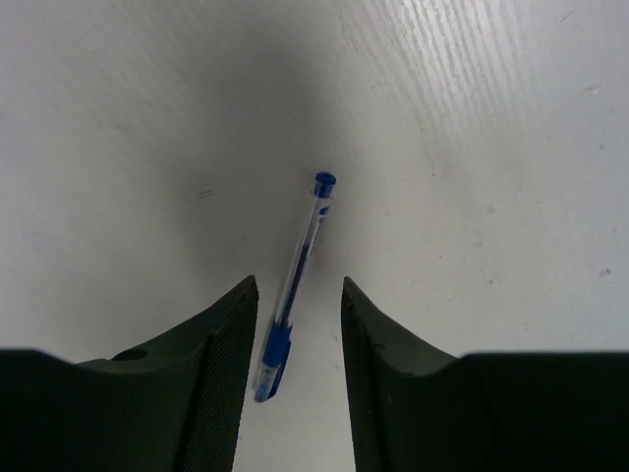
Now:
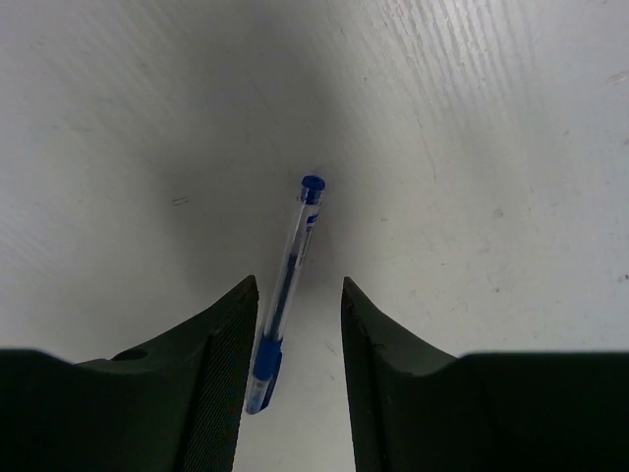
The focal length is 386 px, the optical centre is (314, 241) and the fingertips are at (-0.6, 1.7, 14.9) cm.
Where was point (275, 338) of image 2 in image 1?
[285, 326]
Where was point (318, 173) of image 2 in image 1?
[330, 170]
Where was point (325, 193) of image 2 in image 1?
[336, 187]
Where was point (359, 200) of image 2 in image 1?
[365, 195]
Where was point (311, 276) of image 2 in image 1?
[319, 268]
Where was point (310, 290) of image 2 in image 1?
[317, 281]
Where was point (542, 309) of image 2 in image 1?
[531, 301]
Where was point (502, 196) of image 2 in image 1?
[494, 193]
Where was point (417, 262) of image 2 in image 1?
[417, 254]
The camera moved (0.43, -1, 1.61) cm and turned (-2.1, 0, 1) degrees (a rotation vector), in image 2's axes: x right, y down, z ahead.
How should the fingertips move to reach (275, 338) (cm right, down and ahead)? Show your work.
Same point in image 1: (285, 326)
Lens distortion: small
With the camera's turn undone = (285, 326) rotated by (2.1, 0, -1) degrees = (287, 312)
Disparity in y = 312 - 338 = -26 px
Pixels from centre = 312 - 241 = 71 px
Depth = (focal length · move down - pixels from centre · move ahead) / disparity = (386 · (-1) - 71 · 1.61) / (-26) = (-386 - 114.31) / (-26) = -500.31 / (-26) = 19.2 cm
Right of the camera = (x - centre x) · depth / focal length = (275 - 314) · 19.2 / 386 = -1.9 cm
Down from the camera = (y - centre y) · depth / focal length = (338 - 241) · 19.2 / 386 = 4.8 cm
From the fingertips = (right, down, depth) - fingertips = (-1.9, 4.8, 19.2) - (-0.6, 1.7, 14.9) = (-1.3, 3.1, 4.3) cm
Would the fingertips close on that exact spot? no
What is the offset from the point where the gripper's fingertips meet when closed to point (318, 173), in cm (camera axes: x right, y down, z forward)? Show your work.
Same point in image 1: (330, 170)
Lens distortion: small
With the camera's turn undone = (330, 170) rotated by (2.1, 0, -1) degrees = (329, 155)
Disparity in y = 155 - 173 = -18 px
Pixels from centre = 155 - 241 = -86 px
Depth = (focal length · move down - pixels from centre · move ahead) / disparity = (386 · (-1) - (-86) · 1.61) / (-18) = (-386 - (-138.46)) / (-18) = -247.54 / (-18) = 13.8 cm
Right of the camera = (x - centre x) · depth / focal length = (318 - 314) · 13.8 / 386 = 0.1 cm
Down from the camera = (y - centre y) · depth / focal length = (173 - 241) · 13.8 / 386 = -2.4 cm
From the fingertips = (right, down, depth) - fingertips = (0.1, -2.4, 13.8) - (-0.6, 1.7, 14.9) = (0.7, -4.1, -1.1) cm
Would the fingertips close on that exact spot? no
